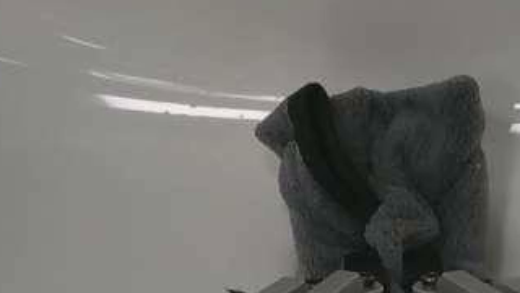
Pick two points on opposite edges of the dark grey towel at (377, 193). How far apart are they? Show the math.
True size ≈ 6.0 cm
Edge pixels: (366, 90), (387, 273)
Size in the image = √((387 − 366)² + (273 − 90)²) = 184 px
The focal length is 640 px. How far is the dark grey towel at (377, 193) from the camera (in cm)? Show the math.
Depth = focal length × true size ÷ size in the image = 640 × 6.0 ÷ 184 = 20.9 cm
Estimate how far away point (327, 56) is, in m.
0.246
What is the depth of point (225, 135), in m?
0.259
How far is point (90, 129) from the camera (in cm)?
26.6
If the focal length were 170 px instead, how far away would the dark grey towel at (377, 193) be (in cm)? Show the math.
Depth = focal length × true size ÷ size in the image = 170 × 6.0 ÷ 184 = 5.5 cm
